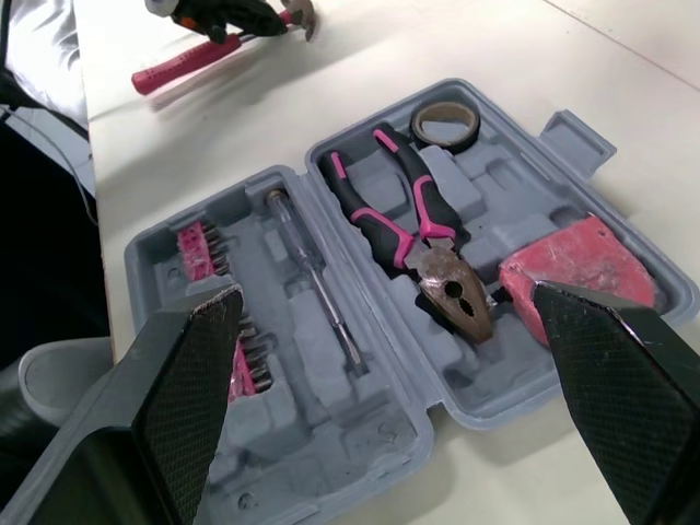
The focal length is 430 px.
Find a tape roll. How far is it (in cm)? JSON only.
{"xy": [439, 112], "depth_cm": 27.9}
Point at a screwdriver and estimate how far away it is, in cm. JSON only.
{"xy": [278, 201], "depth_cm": 27.0}
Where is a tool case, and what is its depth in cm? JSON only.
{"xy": [312, 445], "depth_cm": 19.3}
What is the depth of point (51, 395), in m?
0.318
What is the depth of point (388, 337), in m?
0.202
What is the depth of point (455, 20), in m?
0.349
